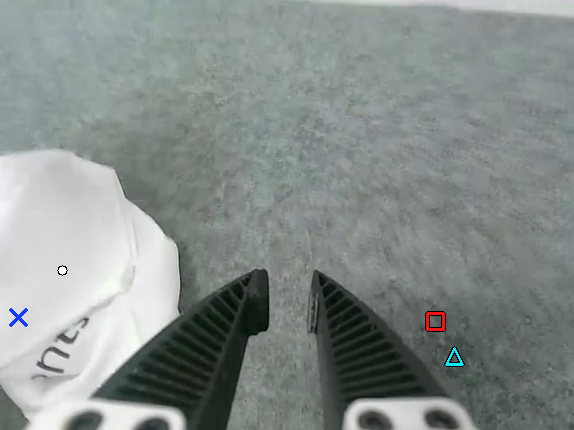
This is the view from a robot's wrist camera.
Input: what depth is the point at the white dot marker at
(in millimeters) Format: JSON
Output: {"value_mm": 202}
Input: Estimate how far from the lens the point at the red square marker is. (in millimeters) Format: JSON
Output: {"value_mm": 227}
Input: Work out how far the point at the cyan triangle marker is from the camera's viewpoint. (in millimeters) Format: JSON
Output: {"value_mm": 217}
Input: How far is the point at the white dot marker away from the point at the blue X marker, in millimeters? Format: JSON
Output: {"value_mm": 28}
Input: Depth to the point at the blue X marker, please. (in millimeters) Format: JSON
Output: {"value_mm": 186}
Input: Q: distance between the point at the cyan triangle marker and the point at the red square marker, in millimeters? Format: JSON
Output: {"value_mm": 19}
